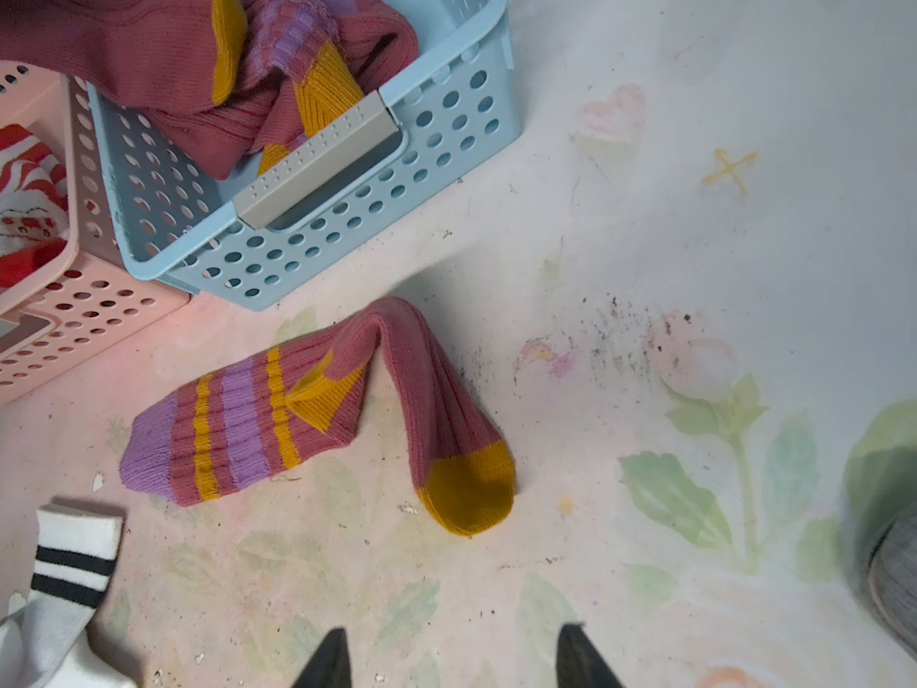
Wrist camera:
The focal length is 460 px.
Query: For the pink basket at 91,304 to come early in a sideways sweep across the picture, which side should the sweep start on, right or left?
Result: left
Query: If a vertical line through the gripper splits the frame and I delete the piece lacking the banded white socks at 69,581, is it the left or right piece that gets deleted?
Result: right
